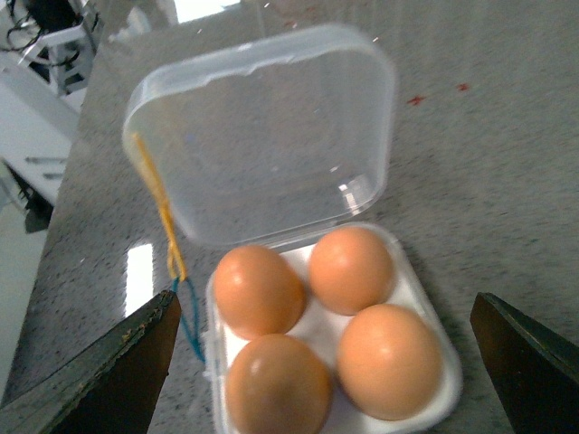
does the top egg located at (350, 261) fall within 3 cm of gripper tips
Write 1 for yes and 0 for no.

0

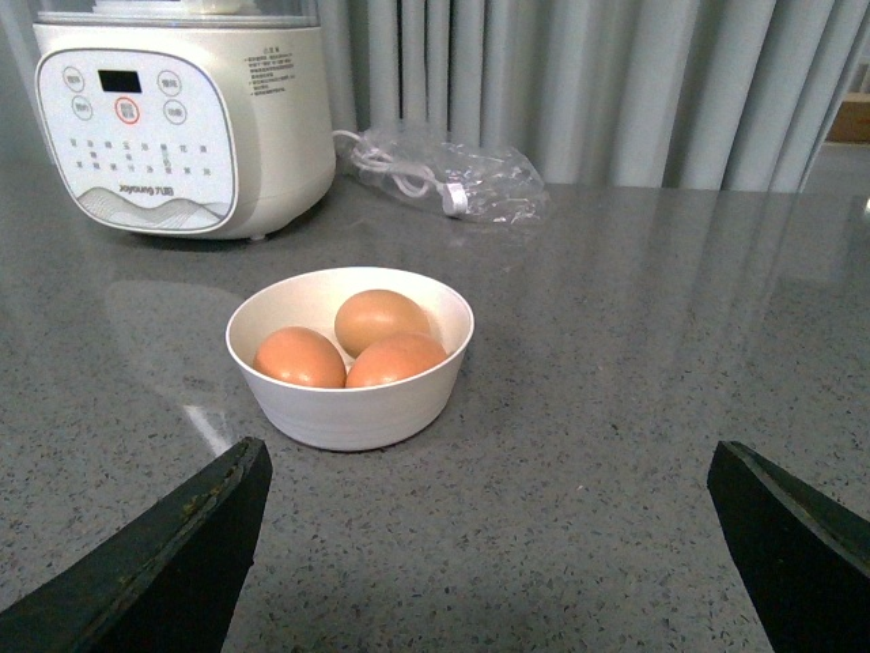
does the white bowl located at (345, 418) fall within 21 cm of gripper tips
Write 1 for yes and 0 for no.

1

